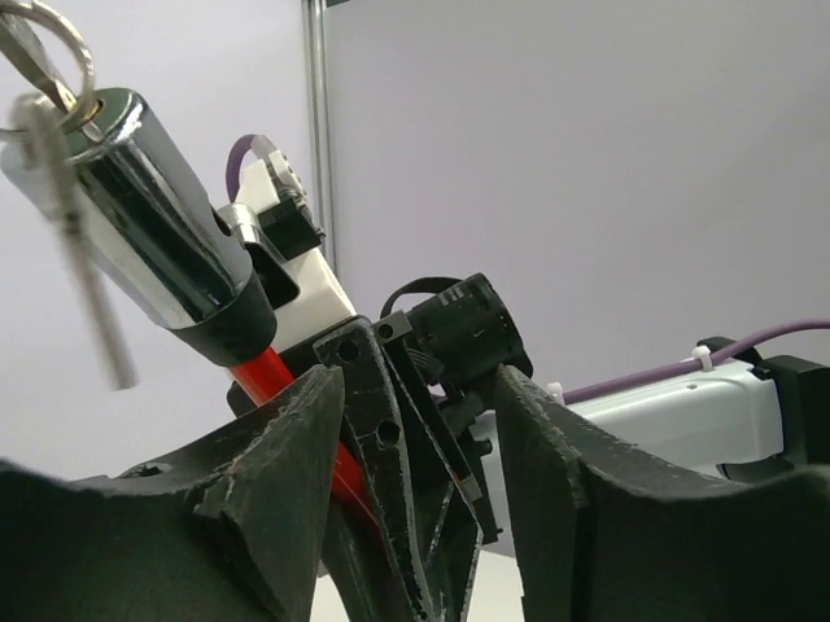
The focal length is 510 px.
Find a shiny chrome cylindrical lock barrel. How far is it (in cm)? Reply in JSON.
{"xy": [160, 240], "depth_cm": 13.4}
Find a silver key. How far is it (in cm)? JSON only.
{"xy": [65, 195], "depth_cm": 12.1}
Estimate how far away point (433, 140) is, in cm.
81.7
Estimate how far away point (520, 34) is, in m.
0.73
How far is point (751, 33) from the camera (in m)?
0.61
